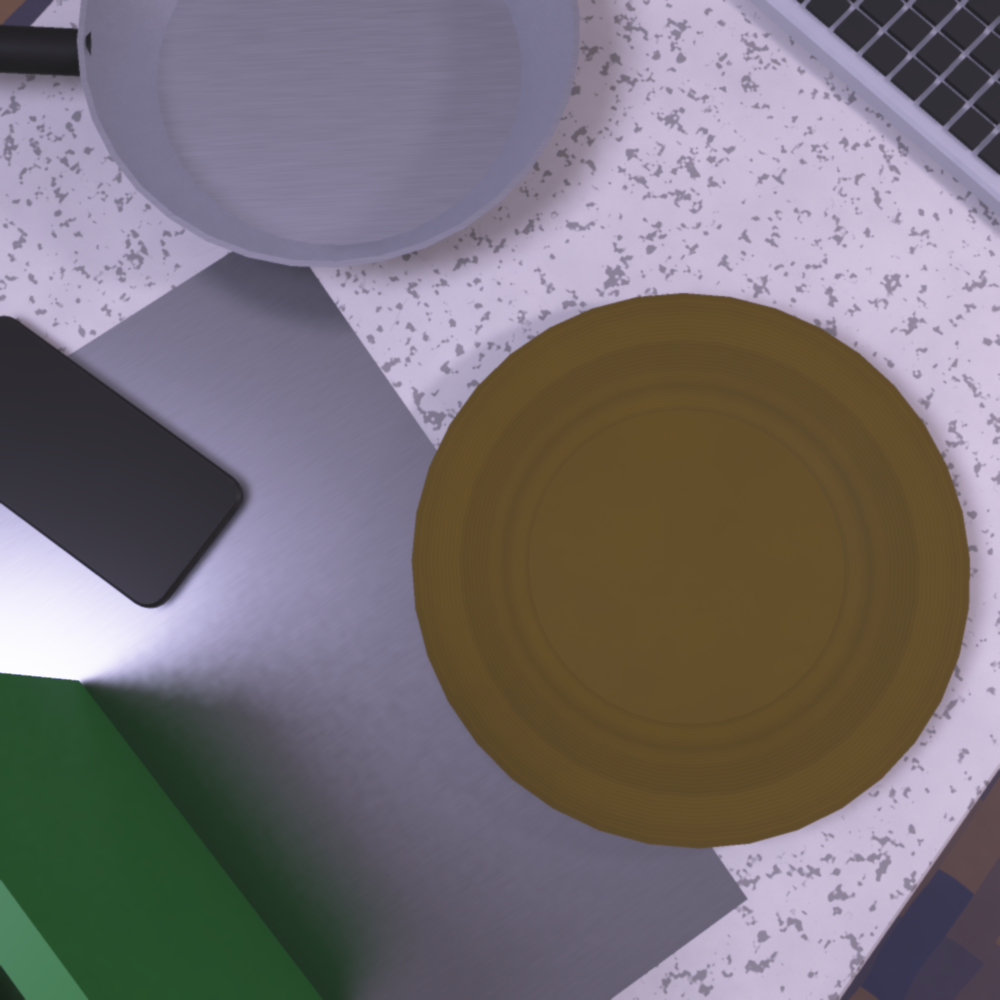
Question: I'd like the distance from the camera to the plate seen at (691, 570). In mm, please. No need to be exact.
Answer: 597 millimetres

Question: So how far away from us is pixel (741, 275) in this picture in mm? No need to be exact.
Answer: 627 millimetres

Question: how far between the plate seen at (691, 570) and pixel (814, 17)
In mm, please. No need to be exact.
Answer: 288 millimetres

